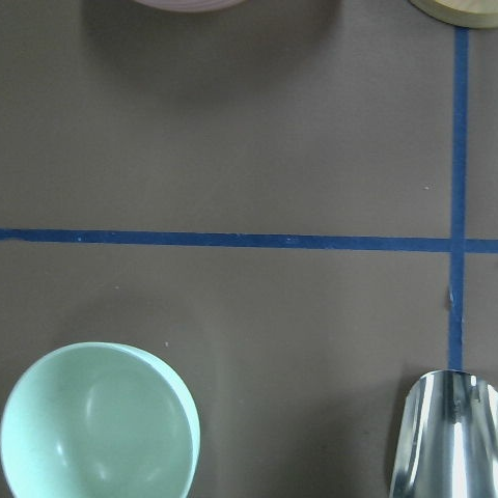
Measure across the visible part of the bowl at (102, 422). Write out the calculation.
True size ≈ 12.8 cm
Edge pixels: (2, 420), (197, 420)
Size in pixels = 197 − 2 = 195 px
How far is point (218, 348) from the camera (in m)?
0.363
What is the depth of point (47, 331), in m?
0.376
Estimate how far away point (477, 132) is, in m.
0.347
